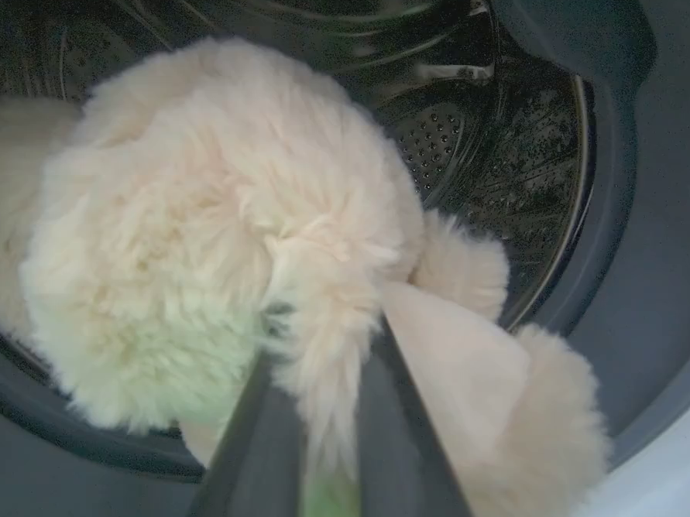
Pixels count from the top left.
1. Checking: how far is point <630, 330> from my camera right now?
A. 30.6 cm
B. 55.0 cm
C. 17.0 cm
C
2. Would point <643, 219> be more than 9 cm from the camera in this shot?
A. No
B. Yes
B
3. Assess if point <41, 501> is at a larger distance from the camera than point <688, 494>.
A. No
B. Yes
A
4. Judging from the image, how far is point <636, 298> from point <688, 494>?
A. 12.2 cm
B. 24.9 cm
C. 6.0 cm
A
5. Depth estimate for point <636, 298>, please.
A. 16.7 cm
B. 9.5 cm
A
6. What's the as-the-crow-flies distance from point <643, 219> to point <630, 330>?
A. 19.3 cm
B. 5.1 cm
C. 10.0 cm
B
7. depth of point <636, 430>
A. 25.1 cm
B. 16.2 cm
B
8. How far from the camera would you say point <641, 191> is?
A. 28.3 cm
B. 15.2 cm
C. 52.7 cm
B
